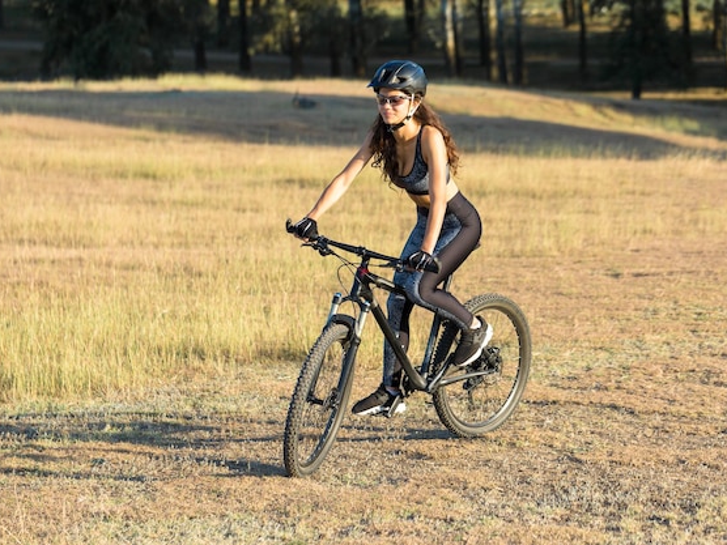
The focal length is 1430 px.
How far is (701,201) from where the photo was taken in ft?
73.0

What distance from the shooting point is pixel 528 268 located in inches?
613

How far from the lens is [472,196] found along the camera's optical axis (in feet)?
75.1

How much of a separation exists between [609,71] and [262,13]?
14427mm

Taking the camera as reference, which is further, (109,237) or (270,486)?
(109,237)

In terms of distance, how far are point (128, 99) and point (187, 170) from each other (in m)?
14.6

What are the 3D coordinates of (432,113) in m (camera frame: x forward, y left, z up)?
(7.04, -0.34, 0.79)

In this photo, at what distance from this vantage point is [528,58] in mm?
71125

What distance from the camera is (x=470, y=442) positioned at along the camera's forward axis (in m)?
7.81

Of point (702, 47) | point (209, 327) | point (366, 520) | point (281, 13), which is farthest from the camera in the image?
point (702, 47)

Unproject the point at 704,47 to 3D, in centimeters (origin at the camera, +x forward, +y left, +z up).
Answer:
(7119, -1694, 1119)

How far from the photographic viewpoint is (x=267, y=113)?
37.8m

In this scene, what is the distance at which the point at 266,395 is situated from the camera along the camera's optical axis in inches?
359

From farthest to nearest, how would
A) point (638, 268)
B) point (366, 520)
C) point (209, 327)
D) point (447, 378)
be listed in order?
point (638, 268) > point (209, 327) > point (447, 378) > point (366, 520)

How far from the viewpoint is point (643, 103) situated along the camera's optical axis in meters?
49.7

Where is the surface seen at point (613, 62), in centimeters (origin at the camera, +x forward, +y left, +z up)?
(5889, -1031, 867)

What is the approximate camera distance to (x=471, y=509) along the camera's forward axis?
6.48m

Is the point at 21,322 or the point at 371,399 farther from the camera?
the point at 21,322

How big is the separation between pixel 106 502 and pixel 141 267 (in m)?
9.06

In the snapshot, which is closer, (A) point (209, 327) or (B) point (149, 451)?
(B) point (149, 451)

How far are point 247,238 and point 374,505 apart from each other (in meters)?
11.6

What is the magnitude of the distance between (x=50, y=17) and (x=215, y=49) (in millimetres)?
22303

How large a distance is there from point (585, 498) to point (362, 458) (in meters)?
1.29
